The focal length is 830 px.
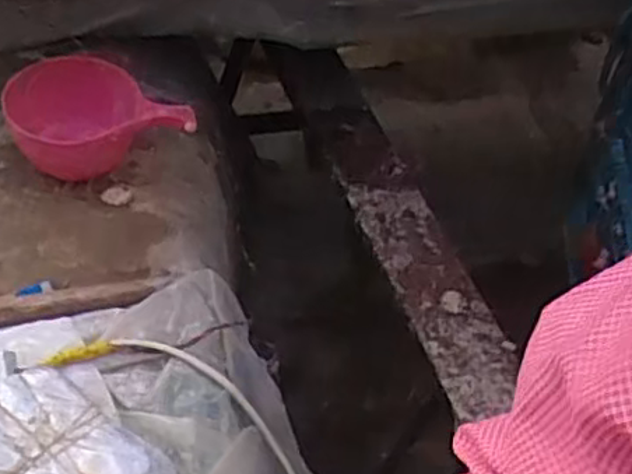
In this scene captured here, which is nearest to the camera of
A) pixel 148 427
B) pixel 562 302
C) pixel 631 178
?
pixel 562 302

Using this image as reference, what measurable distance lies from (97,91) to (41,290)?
0.987 feet

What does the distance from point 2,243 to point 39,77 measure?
0.719 ft

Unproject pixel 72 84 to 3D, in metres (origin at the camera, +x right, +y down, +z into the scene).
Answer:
(-0.308, -0.191, 1.057)

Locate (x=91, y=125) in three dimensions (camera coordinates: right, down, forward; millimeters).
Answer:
(-296, -146, 1100)

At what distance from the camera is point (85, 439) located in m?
0.728

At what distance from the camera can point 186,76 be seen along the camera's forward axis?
1672 mm

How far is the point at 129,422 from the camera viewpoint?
785 mm

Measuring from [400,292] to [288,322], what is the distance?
24.35 inches

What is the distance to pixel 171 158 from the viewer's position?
111.6 cm

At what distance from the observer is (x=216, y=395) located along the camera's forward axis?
0.856 m

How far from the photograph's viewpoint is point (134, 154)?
3.538 ft

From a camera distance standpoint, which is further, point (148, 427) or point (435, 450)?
point (435, 450)

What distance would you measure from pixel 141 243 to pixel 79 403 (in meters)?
0.251

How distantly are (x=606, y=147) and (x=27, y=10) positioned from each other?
90.3 cm

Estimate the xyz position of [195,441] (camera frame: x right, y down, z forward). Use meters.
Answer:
(-0.116, 0.196, 0.785)

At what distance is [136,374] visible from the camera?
0.841 m

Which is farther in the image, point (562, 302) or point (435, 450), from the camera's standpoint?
point (435, 450)

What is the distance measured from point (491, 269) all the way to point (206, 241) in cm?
110.5

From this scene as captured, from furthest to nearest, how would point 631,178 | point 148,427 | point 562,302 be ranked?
point 631,178, point 148,427, point 562,302

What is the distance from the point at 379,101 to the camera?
8.173ft

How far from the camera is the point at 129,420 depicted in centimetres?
78.9
